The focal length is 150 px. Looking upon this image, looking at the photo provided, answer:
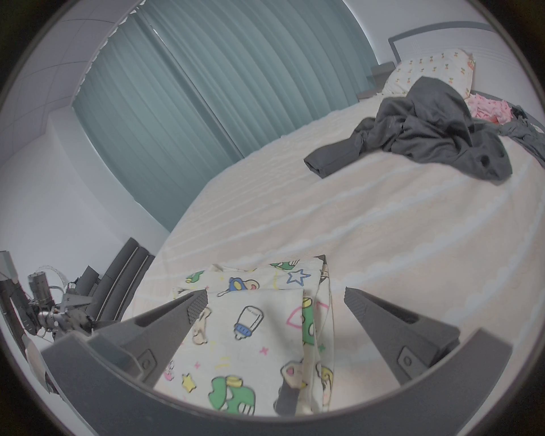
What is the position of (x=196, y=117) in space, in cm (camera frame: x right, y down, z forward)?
(-73.4, -97.6, 114.1)

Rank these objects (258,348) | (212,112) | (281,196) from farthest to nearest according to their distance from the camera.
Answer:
(212,112) > (281,196) > (258,348)

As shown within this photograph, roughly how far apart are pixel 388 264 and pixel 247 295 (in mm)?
157

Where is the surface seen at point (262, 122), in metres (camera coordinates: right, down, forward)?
(-0.086, -0.887, 1.209)

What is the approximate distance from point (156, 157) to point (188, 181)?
1.586 feet

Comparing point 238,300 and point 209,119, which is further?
point 209,119

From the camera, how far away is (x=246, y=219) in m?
0.374

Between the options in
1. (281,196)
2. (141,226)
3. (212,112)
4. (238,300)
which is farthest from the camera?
(141,226)

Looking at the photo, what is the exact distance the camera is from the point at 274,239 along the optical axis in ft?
0.863

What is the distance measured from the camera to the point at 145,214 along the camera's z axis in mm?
1710

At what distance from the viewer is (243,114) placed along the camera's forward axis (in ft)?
3.804

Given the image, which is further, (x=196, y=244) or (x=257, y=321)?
(x=196, y=244)

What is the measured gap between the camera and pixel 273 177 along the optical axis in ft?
1.613

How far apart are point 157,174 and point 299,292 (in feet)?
6.715

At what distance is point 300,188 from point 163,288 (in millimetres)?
475

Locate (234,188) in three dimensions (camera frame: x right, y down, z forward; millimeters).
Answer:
(-171, -136, 643)

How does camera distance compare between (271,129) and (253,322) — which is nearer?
(253,322)

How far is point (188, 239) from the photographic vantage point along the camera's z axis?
0.502m

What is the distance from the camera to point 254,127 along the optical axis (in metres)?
1.236

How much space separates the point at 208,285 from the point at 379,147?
1.535ft

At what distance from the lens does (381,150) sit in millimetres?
275

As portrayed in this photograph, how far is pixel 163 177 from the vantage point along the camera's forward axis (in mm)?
1502

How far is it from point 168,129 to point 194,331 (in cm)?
177.7
